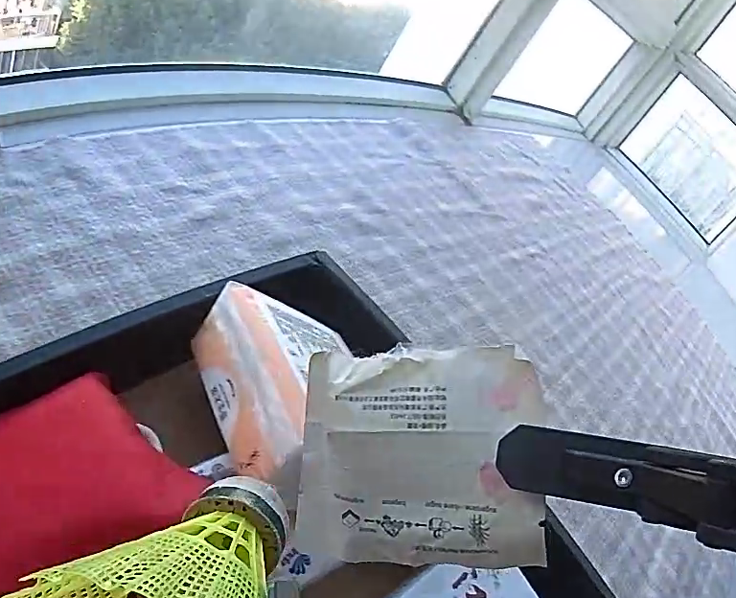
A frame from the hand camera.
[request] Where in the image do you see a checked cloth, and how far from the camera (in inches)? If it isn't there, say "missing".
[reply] (180, 197), 16.9 inches
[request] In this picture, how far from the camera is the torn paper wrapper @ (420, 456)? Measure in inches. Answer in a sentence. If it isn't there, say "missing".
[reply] The z-distance from the camera to the torn paper wrapper @ (420, 456) is 6.8 inches.
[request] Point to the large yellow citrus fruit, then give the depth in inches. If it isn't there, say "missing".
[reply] missing
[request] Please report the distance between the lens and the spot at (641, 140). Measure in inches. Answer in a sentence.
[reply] The distance from the camera to the spot at (641, 140) is 57.9 inches.
